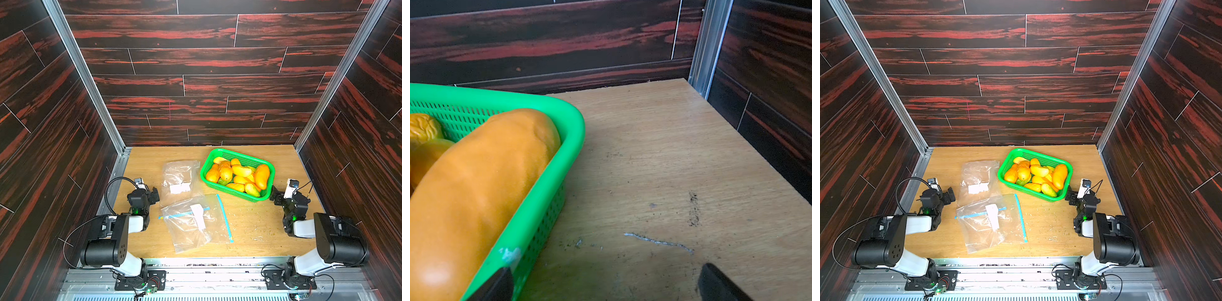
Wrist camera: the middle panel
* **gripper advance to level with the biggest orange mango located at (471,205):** 3.9 centimetres
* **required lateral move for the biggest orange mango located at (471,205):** Left
